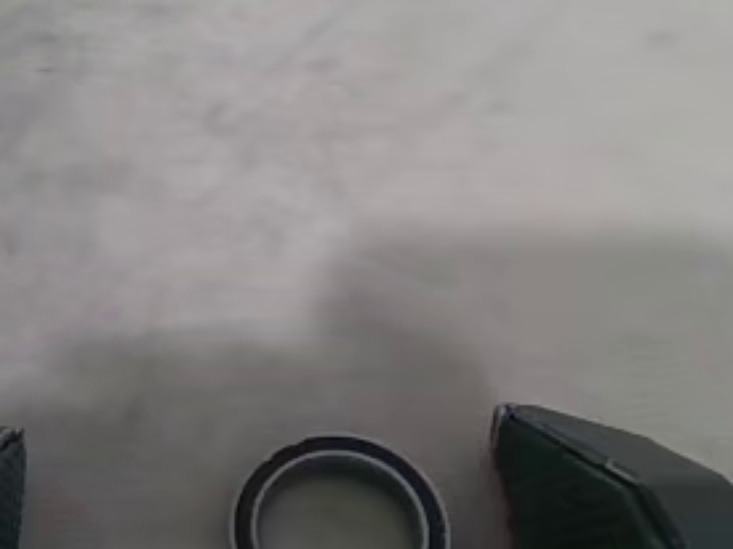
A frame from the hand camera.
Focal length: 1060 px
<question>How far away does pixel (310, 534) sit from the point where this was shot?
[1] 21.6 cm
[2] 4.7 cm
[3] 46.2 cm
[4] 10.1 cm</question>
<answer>4</answer>
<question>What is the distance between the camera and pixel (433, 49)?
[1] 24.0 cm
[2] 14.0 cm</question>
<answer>2</answer>
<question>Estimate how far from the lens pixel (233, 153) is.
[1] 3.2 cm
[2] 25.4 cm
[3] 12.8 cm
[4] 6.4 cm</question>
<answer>3</answer>
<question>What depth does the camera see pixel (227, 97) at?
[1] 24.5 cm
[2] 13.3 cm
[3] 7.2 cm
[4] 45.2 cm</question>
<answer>2</answer>
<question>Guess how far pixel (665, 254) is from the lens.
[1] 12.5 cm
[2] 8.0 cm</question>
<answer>1</answer>
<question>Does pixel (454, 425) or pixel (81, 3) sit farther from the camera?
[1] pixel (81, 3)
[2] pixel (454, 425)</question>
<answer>1</answer>
